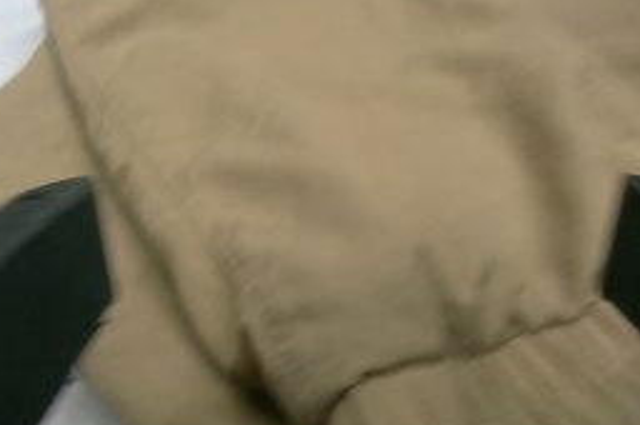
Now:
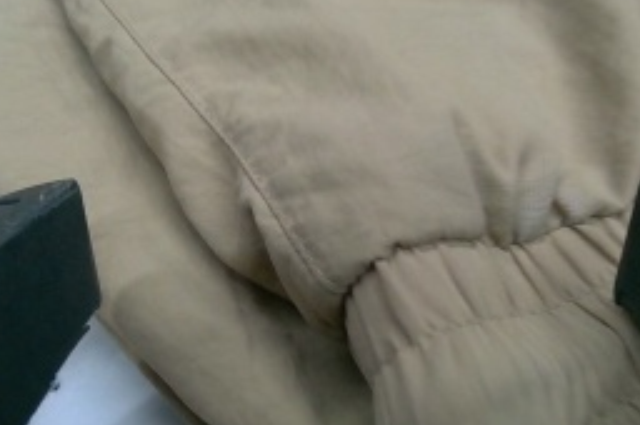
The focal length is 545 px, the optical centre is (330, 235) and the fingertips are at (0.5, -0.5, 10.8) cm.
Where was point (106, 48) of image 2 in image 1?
[124, 173]
